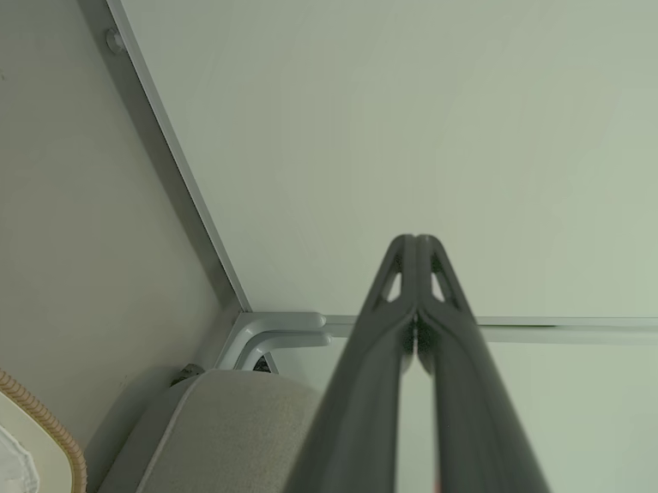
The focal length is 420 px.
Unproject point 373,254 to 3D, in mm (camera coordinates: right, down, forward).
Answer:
(79, 15, 751)

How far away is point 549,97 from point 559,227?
0.724 feet

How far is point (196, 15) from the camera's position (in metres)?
0.541

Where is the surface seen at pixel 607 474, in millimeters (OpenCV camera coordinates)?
(752, 629, 1058)

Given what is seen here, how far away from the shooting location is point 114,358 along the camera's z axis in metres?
0.662

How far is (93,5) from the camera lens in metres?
0.600

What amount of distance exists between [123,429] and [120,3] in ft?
1.918

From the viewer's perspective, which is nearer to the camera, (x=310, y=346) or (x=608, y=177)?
(x=608, y=177)

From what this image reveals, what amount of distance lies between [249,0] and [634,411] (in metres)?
1.076

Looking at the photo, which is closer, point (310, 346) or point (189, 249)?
point (189, 249)

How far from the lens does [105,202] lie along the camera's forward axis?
63.7cm

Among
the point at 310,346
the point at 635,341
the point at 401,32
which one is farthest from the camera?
the point at 310,346

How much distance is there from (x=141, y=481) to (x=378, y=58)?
603 mm

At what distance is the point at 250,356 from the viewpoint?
3.057 feet

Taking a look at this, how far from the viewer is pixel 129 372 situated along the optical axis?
27.04 inches

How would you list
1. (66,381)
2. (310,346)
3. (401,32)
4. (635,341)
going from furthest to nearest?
(310,346) → (635,341) → (66,381) → (401,32)

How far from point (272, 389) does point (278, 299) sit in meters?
0.255

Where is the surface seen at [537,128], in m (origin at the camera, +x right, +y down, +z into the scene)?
(0.275, -0.157, 0.523)

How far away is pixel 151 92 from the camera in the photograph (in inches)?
24.77

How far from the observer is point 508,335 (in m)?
0.804

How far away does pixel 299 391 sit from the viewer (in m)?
0.644

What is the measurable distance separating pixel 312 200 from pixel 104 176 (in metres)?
0.290

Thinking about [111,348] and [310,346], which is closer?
[111,348]
